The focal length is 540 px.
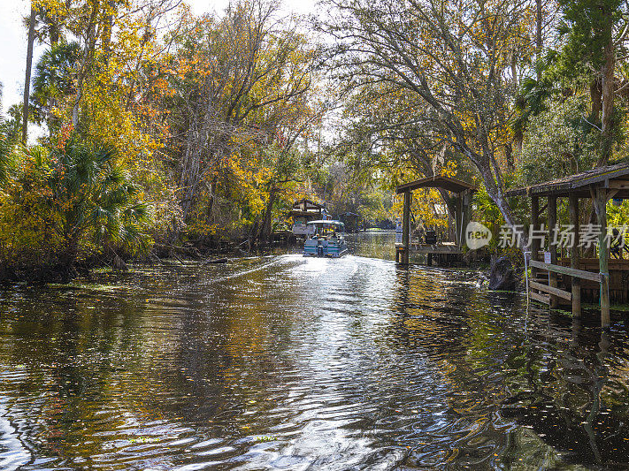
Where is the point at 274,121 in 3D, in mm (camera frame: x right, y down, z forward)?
(-2870, -8215, 38780)

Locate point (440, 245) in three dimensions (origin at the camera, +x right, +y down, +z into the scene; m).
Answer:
(7.24, 0.56, 31.17)

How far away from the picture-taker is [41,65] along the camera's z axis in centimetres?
4000

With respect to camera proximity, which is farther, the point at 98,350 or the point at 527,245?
the point at 527,245

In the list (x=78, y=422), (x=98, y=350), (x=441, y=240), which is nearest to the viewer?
(x=78, y=422)

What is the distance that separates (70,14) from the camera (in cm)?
2045

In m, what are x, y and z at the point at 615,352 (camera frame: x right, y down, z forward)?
(5.41, 2.10, 9.76)

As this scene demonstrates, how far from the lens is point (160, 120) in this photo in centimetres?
2619

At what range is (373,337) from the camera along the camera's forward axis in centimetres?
1084

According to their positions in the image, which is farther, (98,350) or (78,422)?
(98,350)

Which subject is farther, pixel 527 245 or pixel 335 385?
pixel 527 245

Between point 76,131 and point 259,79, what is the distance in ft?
65.8

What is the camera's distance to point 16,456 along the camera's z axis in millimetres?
4566

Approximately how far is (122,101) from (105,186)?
6734 millimetres

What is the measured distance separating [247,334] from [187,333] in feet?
3.86

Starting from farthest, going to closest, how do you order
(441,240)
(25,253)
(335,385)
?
(441,240), (25,253), (335,385)

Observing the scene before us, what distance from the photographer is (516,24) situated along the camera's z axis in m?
20.8

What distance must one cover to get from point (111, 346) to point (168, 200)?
1388cm

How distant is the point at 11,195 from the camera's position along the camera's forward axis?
15044 millimetres

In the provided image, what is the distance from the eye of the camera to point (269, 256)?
33.8 m

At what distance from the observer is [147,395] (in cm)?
651

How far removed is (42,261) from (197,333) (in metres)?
7.79

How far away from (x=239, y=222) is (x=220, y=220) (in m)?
3.36
